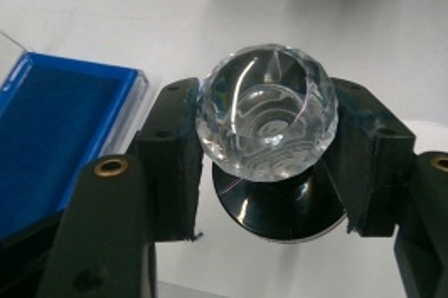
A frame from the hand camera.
**Measured side to side, is the faceted crystal knob larger than 0.67 in?**
Yep

**What's the z-distance of the faceted crystal knob from the camera, in inches?**
3.7

